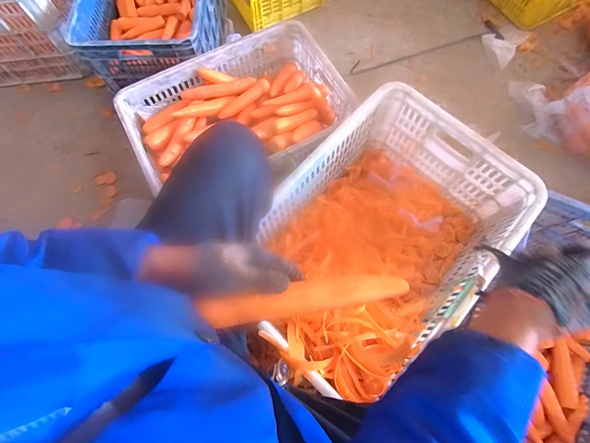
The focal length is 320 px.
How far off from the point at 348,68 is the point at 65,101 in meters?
1.007

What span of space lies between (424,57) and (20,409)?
1.380 meters

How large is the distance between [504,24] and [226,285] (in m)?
1.493

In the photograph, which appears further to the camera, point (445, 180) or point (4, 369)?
point (445, 180)

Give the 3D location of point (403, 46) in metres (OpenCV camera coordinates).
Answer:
(0.404, -0.647, 1.191)

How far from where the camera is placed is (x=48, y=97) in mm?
1136

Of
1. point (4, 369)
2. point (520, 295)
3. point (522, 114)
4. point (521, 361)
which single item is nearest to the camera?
point (4, 369)

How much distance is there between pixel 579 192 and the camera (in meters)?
1.012

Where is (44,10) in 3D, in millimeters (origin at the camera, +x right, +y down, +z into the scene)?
(-740, -622, 960)

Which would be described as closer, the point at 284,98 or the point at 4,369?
the point at 4,369

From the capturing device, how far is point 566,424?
702 millimetres

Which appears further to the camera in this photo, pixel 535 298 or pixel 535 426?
pixel 535 426

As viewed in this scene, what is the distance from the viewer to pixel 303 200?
2.606 feet

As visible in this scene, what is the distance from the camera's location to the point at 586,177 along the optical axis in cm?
103.9

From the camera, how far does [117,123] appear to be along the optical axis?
3.567ft

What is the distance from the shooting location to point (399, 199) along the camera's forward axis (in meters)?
0.881

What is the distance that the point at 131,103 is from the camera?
2.719ft

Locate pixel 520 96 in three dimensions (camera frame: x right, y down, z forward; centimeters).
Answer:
(78.7, -43.2, 111.4)

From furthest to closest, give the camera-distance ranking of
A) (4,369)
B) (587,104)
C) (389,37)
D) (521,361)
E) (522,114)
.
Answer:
(389,37), (522,114), (587,104), (521,361), (4,369)

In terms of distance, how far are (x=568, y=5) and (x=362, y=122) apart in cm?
117.0

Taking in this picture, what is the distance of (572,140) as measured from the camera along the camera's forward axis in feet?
3.258

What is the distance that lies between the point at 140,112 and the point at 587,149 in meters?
1.310

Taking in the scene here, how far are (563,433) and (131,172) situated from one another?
4.314 ft
